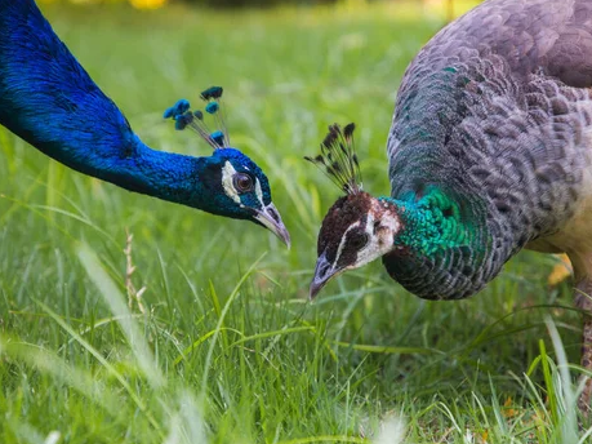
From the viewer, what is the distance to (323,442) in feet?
7.71

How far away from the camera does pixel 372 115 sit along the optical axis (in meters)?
5.44

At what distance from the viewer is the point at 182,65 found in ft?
25.3

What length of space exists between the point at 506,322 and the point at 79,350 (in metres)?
1.68

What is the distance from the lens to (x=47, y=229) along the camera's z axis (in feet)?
13.4

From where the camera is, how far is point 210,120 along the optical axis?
226 inches

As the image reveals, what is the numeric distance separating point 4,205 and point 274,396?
227 cm

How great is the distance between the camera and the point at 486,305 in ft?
12.1

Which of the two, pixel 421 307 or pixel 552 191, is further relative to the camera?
pixel 421 307

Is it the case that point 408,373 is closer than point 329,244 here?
No

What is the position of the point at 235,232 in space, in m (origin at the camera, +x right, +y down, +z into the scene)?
(-0.30, 0.05, 4.59)

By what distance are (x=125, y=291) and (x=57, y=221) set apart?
941 mm

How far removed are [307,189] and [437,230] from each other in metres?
1.85

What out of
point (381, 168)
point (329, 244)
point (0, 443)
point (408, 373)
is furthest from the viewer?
point (381, 168)

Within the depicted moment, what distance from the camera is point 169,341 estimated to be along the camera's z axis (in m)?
2.70

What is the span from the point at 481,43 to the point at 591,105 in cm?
42

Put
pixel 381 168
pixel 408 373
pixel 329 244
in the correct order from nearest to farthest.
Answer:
pixel 329 244
pixel 408 373
pixel 381 168

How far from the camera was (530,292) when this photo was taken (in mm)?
3829

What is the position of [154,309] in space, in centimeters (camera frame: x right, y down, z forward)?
(-48, 29, 310)

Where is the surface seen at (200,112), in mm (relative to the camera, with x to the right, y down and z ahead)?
(-298, -340, 2869)

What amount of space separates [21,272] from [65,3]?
411 inches

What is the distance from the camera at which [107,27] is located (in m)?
11.1
